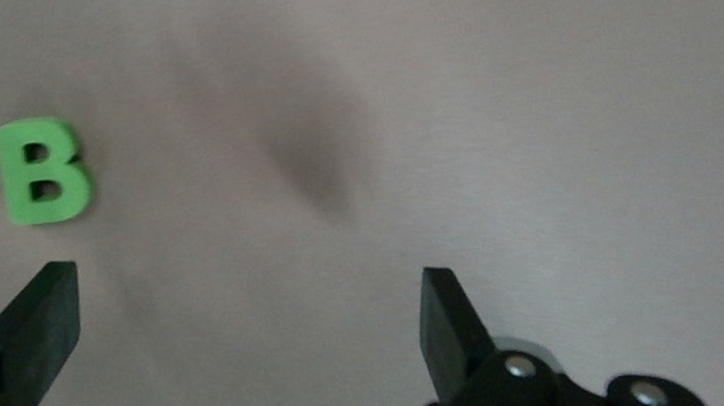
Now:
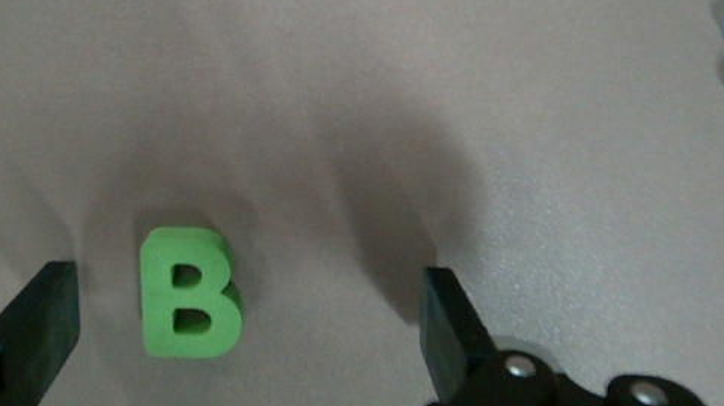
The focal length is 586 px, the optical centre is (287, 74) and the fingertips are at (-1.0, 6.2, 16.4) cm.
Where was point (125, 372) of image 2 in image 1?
out of view
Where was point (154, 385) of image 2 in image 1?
[23, 252]
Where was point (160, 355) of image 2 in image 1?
[22, 223]
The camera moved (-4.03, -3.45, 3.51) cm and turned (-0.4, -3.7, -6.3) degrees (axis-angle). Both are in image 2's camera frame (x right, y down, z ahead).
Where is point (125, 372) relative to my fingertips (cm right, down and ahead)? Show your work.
Same point in image 1: out of view, so can't triangulate
Depth ≈ 15.4 cm
Right of the camera = (x − centre x) × depth / focal length = (125 − 287) × 15.4 / 586 = -4.3 cm
Down from the camera = (y − centre y) × depth / focal length = (372 − 74) × 15.4 / 586 = 7.8 cm
Offset = (right, down, depth) − fingertips = (-4.3, 7.8, 15.4) − (-1.0, 6.2, 16.4) = (-3.3, 1.6, -1.0) cm
Would the fingertips close on that exact spot? maybe
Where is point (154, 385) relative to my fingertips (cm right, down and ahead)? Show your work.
Same point in image 1: (23, 252)
Lens distortion: small
With the camera's turn undone = (23, 252) rotated by (0.4, 3.7, 6.3) degrees = (51, 216)
Disparity in y = 216 − 385 = -169 px
Pixels from centre = 216 − 74 = 142 px
Depth = (focal length × move down − pixels from centre × move ahead) / disparity = (586 × (-3.45) − 142 × 3.51) / (-169) = (-2021.7 − 498.42) / (-169) = -2520.12 / (-169) = 14.9 cm
Right of the camera = (x − centre x) × depth / focal length = (154 − 287) × 14.9 / 586 = -3.4 cm
Down from the camera = (y − centre y) × depth / focal length = (385 − 74) × 14.9 / 586 = 7.9 cm
Offset = (right, down, depth) − fingertips = (-3.4, 7.9, 14.9) − (-1.0, 6.2, 16.4) = (-2.4, 1.7, -1.5) cm
Would the fingertips close on that exact spot? maybe
